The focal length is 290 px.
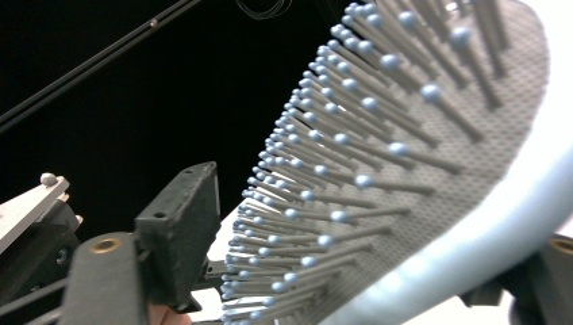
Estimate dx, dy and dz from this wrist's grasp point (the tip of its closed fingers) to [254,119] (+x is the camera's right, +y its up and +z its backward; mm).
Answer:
(-153, 203, -1256)

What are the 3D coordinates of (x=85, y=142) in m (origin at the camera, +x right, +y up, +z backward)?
(-0.707, 0.068, -1.033)

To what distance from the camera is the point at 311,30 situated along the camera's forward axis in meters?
1.408

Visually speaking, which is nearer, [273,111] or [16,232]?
[16,232]

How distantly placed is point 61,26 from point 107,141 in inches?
15.35

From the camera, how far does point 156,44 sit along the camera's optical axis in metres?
1.096

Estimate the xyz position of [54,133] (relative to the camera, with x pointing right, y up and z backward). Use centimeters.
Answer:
(-77.5, 9.6, -97.8)

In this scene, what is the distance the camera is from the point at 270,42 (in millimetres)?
1350

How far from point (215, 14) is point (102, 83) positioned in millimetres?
519

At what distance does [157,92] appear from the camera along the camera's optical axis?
1.130 metres

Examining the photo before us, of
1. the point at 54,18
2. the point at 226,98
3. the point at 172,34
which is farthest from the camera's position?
the point at 226,98

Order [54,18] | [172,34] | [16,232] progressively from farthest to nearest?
[172,34] → [54,18] → [16,232]

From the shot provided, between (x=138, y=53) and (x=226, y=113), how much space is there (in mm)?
402

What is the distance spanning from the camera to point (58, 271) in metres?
0.139

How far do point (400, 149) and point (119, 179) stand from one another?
4.082 ft

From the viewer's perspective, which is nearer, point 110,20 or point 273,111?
point 110,20

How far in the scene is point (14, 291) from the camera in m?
0.119

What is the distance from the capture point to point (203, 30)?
3.888 ft

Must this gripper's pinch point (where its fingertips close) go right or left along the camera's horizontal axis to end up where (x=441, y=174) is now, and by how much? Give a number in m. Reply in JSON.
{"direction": "right", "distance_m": 0.019}

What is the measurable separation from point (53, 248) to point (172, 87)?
112.9cm

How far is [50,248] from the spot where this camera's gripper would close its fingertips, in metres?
0.123

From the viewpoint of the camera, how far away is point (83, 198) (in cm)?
106.2

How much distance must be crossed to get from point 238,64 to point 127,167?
0.626 meters

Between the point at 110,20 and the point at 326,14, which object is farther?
the point at 326,14

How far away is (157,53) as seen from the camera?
3.620 ft

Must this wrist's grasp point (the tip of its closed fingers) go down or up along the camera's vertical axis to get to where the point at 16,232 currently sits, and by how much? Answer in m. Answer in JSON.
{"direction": "down", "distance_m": 0.023}

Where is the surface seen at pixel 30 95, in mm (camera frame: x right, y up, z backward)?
(-811, 212, -927)
